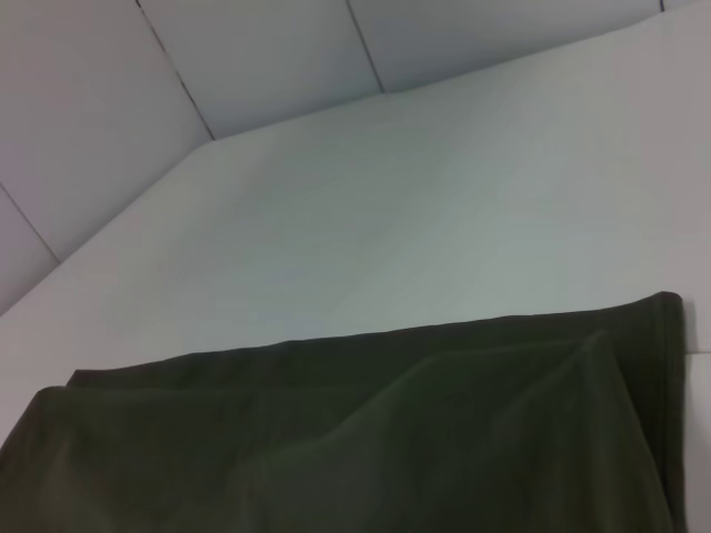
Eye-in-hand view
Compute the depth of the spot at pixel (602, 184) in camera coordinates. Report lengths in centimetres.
Somewhere near 55.5 cm.
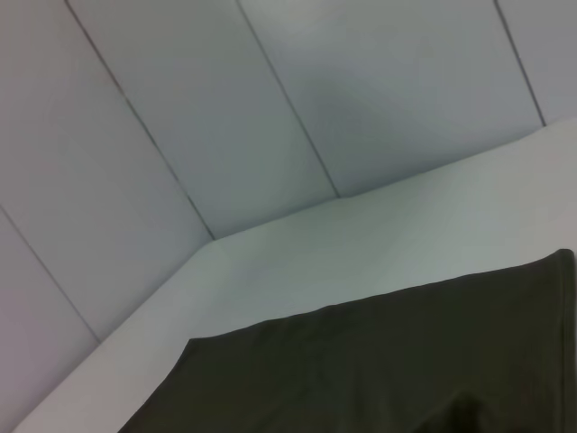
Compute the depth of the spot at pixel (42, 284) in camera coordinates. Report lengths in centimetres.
Somewhere near 99.1 cm.
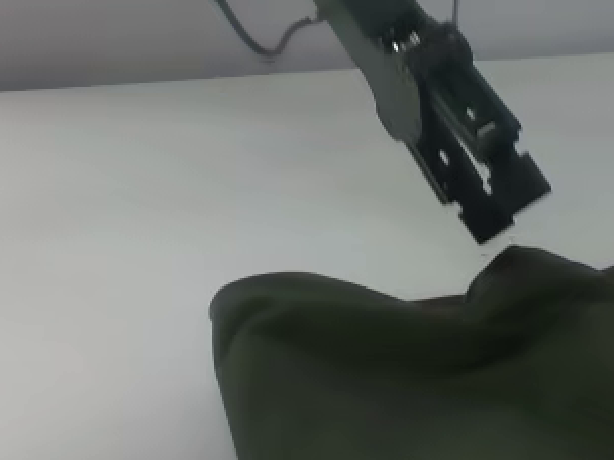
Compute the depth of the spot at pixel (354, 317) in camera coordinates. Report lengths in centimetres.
Somewhere near 56.3 cm.
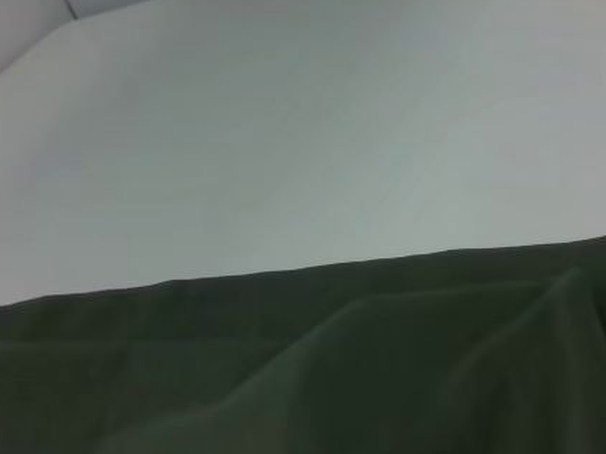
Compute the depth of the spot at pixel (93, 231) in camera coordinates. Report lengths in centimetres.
Somewhere near 64.9 cm.
